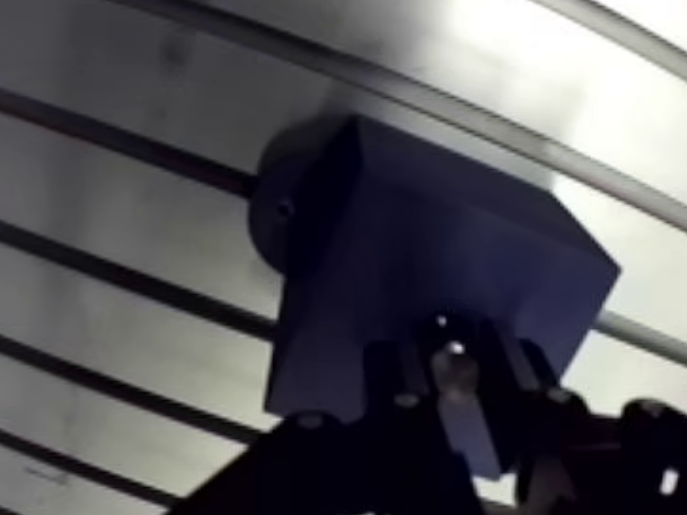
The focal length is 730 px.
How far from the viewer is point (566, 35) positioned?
8.91 inches

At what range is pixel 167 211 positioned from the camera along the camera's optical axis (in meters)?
0.25

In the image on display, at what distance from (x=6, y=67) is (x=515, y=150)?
18.1cm

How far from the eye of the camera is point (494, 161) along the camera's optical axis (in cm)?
24.4

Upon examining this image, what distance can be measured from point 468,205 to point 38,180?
0.16 m

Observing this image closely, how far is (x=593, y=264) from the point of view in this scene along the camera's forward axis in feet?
0.61

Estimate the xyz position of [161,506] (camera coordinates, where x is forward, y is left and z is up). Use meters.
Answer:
(0.306, 0.081, -0.112)

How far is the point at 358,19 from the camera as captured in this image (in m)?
0.23

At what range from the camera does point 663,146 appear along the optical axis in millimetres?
241

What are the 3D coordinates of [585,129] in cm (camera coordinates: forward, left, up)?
(23.8, -8.4, 4.4)

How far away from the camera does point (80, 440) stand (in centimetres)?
29.2

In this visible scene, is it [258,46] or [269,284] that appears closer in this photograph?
[258,46]

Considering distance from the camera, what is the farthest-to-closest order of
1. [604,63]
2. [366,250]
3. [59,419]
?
[59,419] > [604,63] > [366,250]

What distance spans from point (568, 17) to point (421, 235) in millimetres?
106

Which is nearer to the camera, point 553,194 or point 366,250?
point 366,250

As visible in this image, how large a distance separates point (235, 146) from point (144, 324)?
0.08m

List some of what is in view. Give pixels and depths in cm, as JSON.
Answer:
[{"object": "blue block", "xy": [422, 256], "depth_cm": 18.2}]

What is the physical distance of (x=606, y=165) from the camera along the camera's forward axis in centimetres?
24.5
